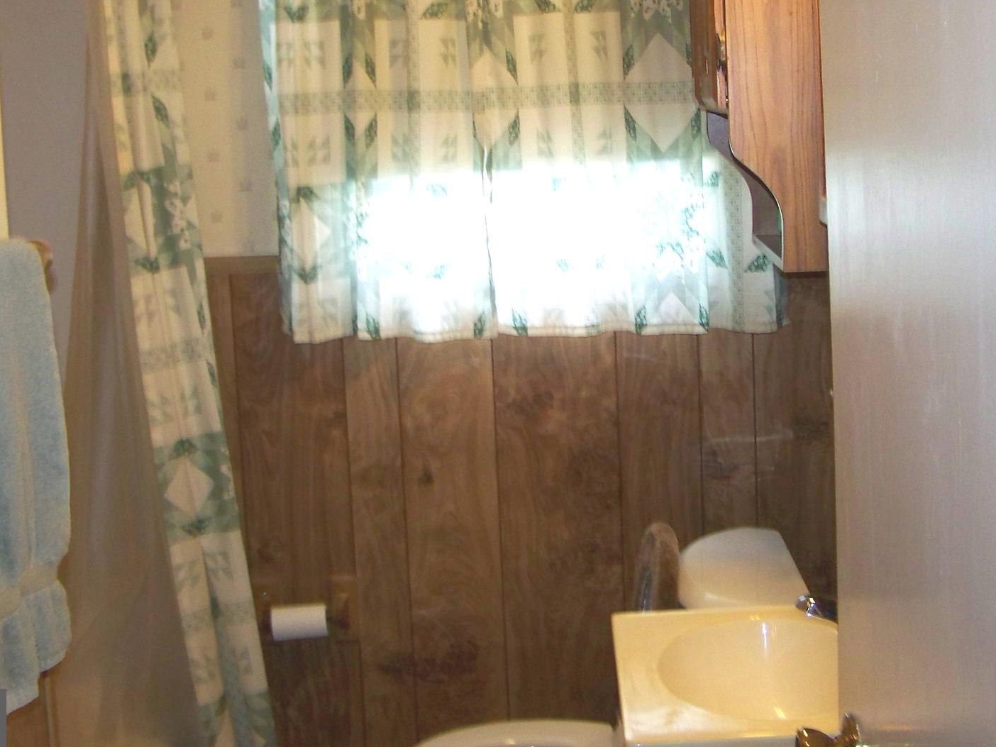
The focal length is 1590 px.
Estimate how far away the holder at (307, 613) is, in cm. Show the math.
Endpoints: (258, 613), (357, 606)
Actual span ≈ 18.6 cm
Apparent span = sqrt((357 - 258)^2 + (613 - 606)^2) = 99 px
Distance = focal length * actual span / apparent span = 1590 * 18.6 / 99 = 298.7 cm
